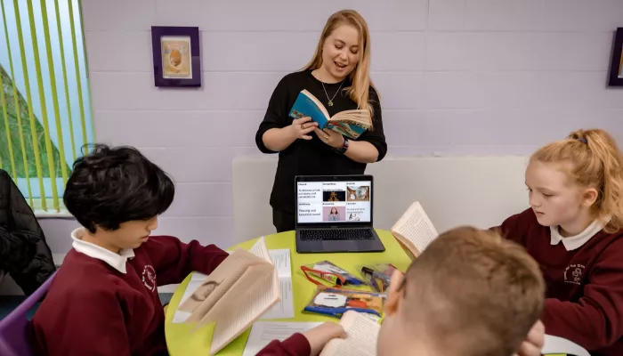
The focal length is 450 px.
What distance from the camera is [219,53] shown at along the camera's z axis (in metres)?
2.55

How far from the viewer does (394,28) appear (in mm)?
2559

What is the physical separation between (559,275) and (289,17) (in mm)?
1851

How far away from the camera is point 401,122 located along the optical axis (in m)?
2.71

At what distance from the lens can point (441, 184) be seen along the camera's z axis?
2719 millimetres

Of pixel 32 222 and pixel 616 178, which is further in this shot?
pixel 32 222

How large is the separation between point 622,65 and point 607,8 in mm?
346

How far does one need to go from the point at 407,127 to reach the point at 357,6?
0.75 meters

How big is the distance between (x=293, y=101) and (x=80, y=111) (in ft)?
4.52

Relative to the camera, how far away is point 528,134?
280 cm

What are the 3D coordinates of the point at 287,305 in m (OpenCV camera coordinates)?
(-0.07, 0.38, 1.34)

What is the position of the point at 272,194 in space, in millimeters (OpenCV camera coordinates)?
(-183, 78, 2154)

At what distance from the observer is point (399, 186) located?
2693 mm

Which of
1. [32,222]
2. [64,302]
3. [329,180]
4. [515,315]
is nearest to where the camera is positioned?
[515,315]

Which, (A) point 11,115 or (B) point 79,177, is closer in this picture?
(B) point 79,177

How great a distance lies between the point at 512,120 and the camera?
9.09 ft

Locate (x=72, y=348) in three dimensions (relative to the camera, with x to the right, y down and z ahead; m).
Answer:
(-0.53, 0.38, 1.01)

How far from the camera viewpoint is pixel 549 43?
265 cm

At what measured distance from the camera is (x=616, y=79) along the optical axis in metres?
2.70

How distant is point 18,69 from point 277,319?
225cm

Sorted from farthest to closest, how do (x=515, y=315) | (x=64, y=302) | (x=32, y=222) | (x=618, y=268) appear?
(x=32, y=222), (x=618, y=268), (x=64, y=302), (x=515, y=315)

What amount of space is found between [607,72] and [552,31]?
438 mm

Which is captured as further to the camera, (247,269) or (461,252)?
(247,269)
